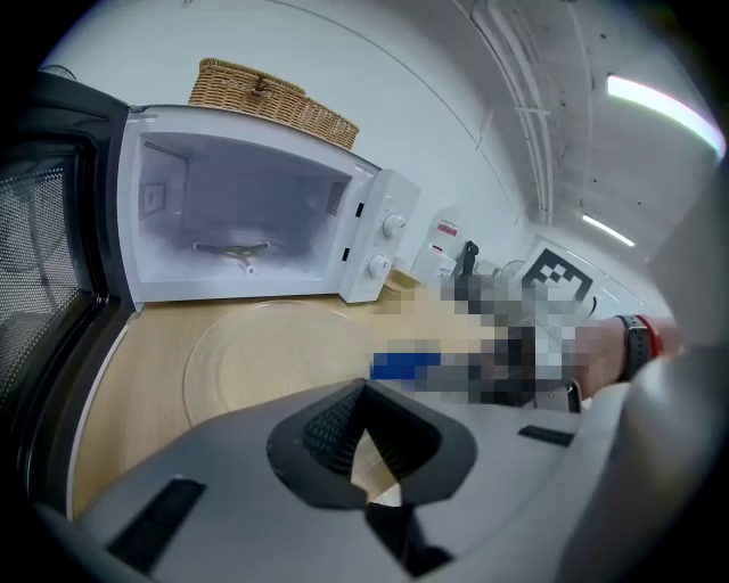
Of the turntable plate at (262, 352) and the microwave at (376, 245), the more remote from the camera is the microwave.
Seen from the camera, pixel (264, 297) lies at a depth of 26.9 centimeters.
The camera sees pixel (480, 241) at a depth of 222.6 centimeters.
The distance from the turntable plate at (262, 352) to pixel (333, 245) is 19.5 centimeters.
